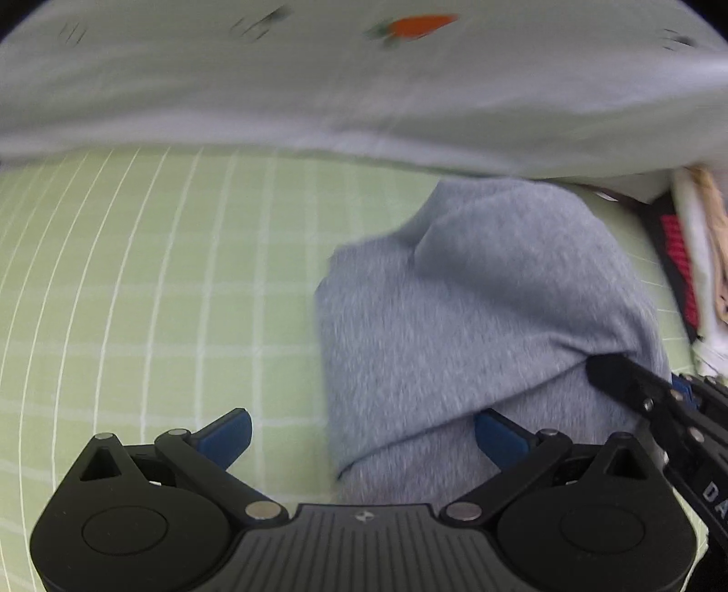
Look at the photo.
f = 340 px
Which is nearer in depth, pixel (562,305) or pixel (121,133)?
pixel (562,305)
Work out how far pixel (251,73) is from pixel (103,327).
~0.263 metres
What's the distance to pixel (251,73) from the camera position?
~0.250 metres
